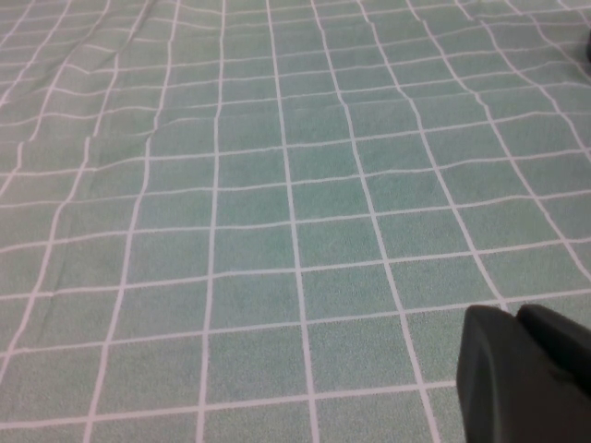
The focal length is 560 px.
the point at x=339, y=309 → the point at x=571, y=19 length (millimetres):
386
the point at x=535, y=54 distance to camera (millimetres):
448
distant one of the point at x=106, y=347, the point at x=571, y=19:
point at x=571, y=19
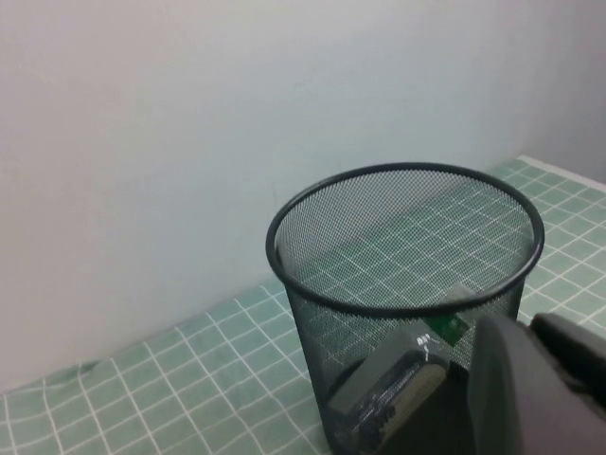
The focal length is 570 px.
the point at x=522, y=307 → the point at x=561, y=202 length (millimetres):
278
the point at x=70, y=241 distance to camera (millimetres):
665
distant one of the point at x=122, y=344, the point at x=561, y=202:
point at x=561, y=202
